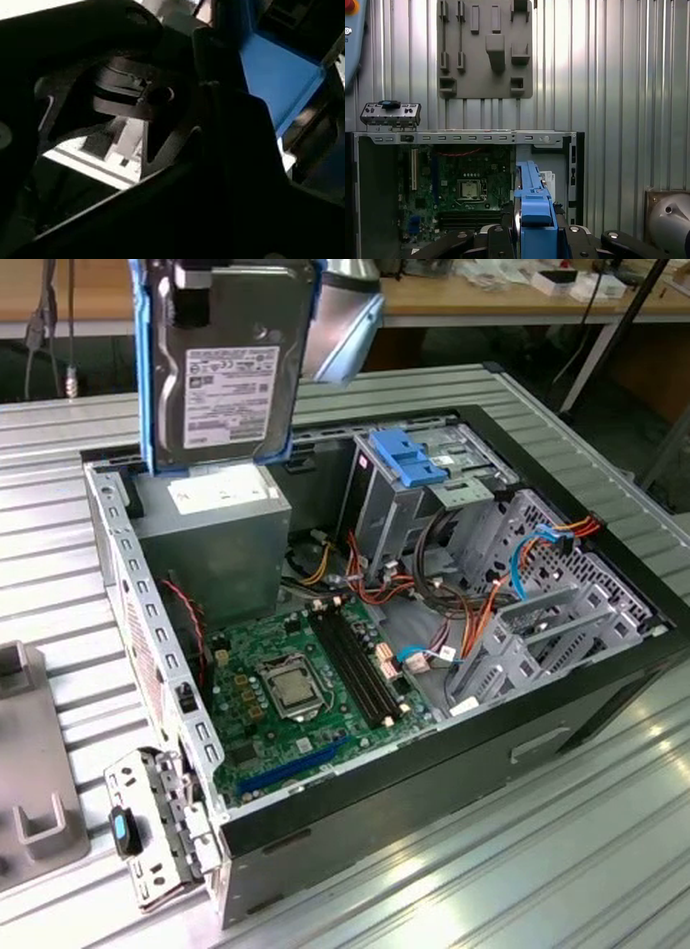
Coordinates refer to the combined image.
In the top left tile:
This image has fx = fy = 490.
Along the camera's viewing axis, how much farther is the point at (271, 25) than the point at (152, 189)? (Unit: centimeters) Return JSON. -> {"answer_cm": 5.0}
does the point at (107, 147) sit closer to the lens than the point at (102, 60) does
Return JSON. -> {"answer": false}
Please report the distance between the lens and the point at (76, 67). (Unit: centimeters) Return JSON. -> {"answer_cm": 9.3}
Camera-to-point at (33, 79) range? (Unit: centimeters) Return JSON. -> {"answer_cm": 8.3}
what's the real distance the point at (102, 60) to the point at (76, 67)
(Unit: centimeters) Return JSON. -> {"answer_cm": 0.7}
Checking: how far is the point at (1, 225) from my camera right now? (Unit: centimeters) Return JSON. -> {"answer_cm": 7.2}
